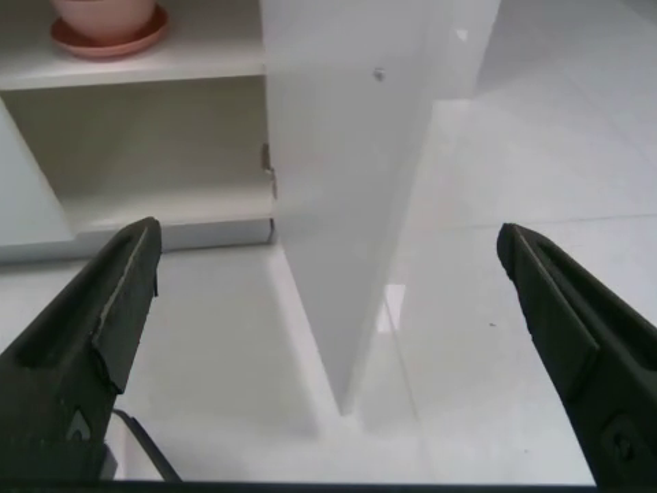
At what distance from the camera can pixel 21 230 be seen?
75.1 centimetres

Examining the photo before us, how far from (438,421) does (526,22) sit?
145.0 centimetres

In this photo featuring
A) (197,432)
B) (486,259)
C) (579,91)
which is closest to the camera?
(197,432)

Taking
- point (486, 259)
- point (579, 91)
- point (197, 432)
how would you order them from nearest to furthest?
point (197, 432) < point (486, 259) < point (579, 91)

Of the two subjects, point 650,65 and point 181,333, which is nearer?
point 181,333

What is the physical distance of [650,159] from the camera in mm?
1151

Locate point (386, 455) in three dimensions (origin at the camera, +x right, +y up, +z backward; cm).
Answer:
(8.6, -31.6, -68.2)

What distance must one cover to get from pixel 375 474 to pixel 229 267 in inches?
17.84

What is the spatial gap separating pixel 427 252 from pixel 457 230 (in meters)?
0.095

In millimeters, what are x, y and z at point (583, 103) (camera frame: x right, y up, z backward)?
(709, 399, -1292)

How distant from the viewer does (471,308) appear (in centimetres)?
85.3

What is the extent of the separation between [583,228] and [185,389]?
2.866 ft

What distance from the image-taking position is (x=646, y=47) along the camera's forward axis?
1.497 metres

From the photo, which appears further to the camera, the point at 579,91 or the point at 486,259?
the point at 579,91

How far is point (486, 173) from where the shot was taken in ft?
3.587

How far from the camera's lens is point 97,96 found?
1.003m

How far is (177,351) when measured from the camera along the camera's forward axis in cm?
76.3

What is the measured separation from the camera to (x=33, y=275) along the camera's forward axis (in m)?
0.850

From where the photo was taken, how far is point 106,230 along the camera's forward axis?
77.5 centimetres

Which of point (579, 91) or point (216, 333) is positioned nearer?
point (216, 333)

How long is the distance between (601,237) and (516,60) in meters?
0.710

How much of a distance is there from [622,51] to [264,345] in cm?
148.0

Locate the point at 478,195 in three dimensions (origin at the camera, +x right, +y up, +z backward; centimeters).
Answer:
(33.8, 11.6, -104.4)
